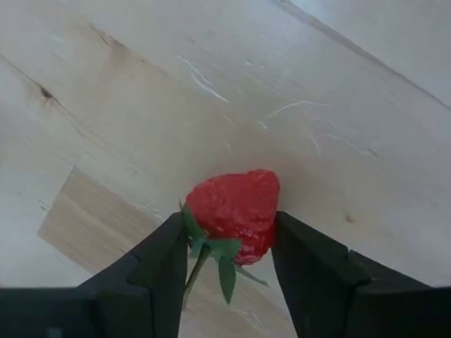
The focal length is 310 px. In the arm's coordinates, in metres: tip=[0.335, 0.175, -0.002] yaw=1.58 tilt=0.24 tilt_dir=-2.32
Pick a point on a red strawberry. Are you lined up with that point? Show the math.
Red strawberry: at (233, 200)
Where the gripper would land: (229, 222)
Offset right in the image ≈ 0.002 m
Offset up in the image ≈ 0.011 m
Image right, in the arm's axes = (cos(yaw), sin(yaw)) = (cos(1.58), sin(1.58)) = (-0.009, 1.000)
Image up, in the arm's axes = (-sin(yaw), cos(yaw)) = (-1.000, -0.009)
Move = offset right × image right + offset up × image up = 0.002 × (-0.009, 1.000) + 0.011 × (-1.000, -0.009) = (-0.011, 0.002) m
Target = tip + move = (0.335, 0.175) + (-0.011, 0.002) = (0.324, 0.177) m
Distance to move = √((-0.011)² + 0.002²) = 0.011 m
Lined up (within 0.02 m)? 0.011 < 0.02, so yes
